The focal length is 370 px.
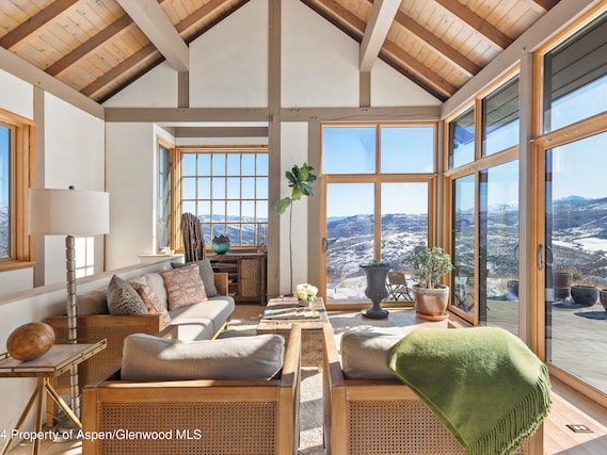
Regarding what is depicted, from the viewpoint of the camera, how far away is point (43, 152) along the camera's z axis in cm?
437

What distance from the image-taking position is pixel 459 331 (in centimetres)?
149

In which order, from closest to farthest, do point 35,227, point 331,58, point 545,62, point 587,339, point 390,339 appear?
point 390,339
point 35,227
point 587,339
point 545,62
point 331,58

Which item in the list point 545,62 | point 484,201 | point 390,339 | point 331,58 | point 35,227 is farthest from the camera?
point 331,58

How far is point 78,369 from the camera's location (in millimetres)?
2555

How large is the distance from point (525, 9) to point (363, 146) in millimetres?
2773

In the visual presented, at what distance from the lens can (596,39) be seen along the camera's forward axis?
111 inches

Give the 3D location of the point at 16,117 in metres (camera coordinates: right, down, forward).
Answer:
(-3.07, -1.18, 4.02)

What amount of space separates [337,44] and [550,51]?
3.23m

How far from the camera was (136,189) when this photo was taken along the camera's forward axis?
227 inches

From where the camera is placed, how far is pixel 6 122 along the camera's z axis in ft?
13.2

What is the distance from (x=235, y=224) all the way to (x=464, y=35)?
461cm

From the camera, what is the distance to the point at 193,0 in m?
5.00

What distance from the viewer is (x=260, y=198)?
22.5 feet

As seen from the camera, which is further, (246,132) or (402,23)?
(246,132)

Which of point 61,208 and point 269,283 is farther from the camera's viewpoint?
point 269,283

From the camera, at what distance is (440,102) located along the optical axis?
5.74 m

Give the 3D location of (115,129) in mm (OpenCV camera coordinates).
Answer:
(-2908, -1523, 5786)

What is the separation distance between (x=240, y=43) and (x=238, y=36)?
0.10m

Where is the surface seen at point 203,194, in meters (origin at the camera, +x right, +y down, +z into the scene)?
(-1.84, -0.61, 6.85)

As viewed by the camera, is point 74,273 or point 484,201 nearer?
point 74,273

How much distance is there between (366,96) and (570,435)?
4.88m

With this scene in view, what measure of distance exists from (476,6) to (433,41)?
79 centimetres
